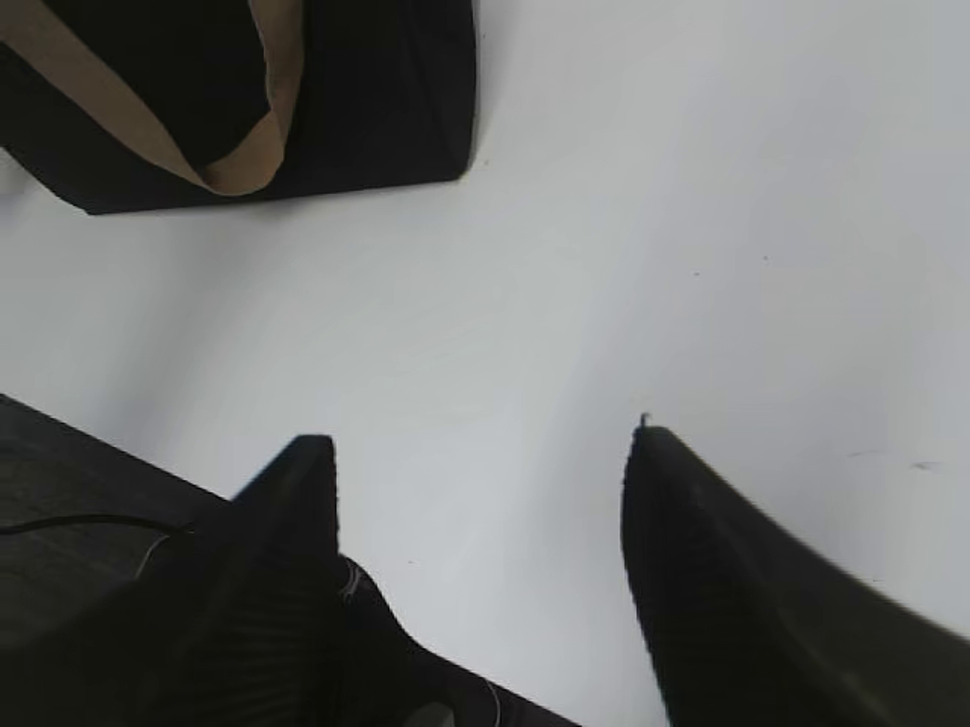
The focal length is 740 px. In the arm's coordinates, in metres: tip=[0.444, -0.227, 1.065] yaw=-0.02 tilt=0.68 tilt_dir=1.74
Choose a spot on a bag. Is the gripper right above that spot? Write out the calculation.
Bag: pixel (149, 105)
Spot straight below the gripper: (550, 506)
Gap right in the picture ≈ -0.194 m
Gap up in the picture ≈ 0.200 m
Picture right, in the arm's axes = (cos(yaw), sin(yaw)) = (cos(-0.02), sin(-0.02)) = (1.000, -0.020)
Picture up, in the arm's axes = (-sin(yaw), cos(yaw)) = (0.020, 1.000)
Move = gap right · picture right + gap up · picture up = -0.194 · (1.000, -0.020) + 0.200 · (0.020, 1.000) = (-0.190, 0.204) m
Target = tip + move = (0.444, -0.227) + (-0.190, 0.204) = (0.254, -0.023) m
Length of the move = √((-0.190)² + 0.204²) = 0.279 m
Lined up (within 0.02 m)? 0.279 ≥ 0.02, so no
